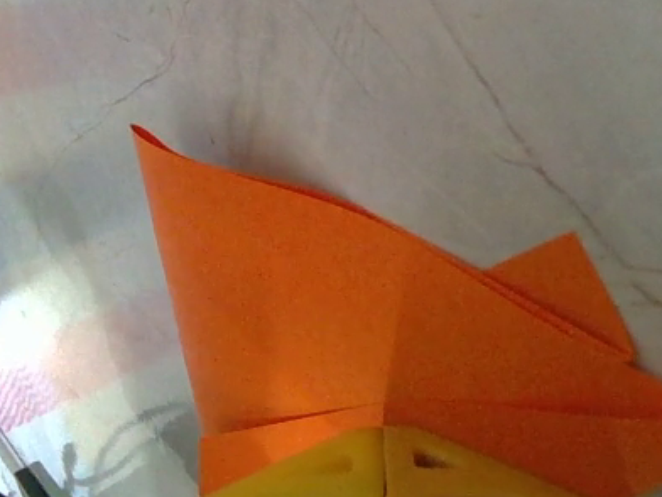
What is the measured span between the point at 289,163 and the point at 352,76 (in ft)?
0.07

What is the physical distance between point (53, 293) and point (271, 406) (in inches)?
6.04

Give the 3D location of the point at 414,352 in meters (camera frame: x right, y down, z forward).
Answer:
(0.010, 0.012, 0.080)

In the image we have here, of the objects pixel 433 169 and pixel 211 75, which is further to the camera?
pixel 211 75

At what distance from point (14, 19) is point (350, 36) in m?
0.12

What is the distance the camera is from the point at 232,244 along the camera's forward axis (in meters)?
0.10

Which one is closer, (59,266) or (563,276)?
(563,276)

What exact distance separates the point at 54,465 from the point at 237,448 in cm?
32.0

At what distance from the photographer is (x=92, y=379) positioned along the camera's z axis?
23.8 centimetres

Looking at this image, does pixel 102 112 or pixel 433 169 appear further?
pixel 102 112

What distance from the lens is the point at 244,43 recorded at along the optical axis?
0.09 meters

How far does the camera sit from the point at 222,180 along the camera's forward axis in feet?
0.32

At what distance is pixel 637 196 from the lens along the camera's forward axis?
0.170 ft

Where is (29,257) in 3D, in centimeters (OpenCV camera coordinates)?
(-10.9, 0.3, 24.7)

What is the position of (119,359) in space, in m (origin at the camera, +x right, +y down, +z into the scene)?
(-0.061, 0.032, 0.199)

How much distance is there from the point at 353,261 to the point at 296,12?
31 millimetres

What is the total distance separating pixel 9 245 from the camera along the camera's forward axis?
26.8 centimetres

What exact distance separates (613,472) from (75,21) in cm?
12.3

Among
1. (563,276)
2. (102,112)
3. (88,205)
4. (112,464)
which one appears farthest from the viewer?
(112,464)

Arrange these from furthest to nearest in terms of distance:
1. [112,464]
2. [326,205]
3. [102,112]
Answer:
[112,464], [102,112], [326,205]

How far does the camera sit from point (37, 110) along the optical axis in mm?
172

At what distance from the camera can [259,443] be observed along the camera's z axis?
0.387 ft

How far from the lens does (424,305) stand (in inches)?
2.98
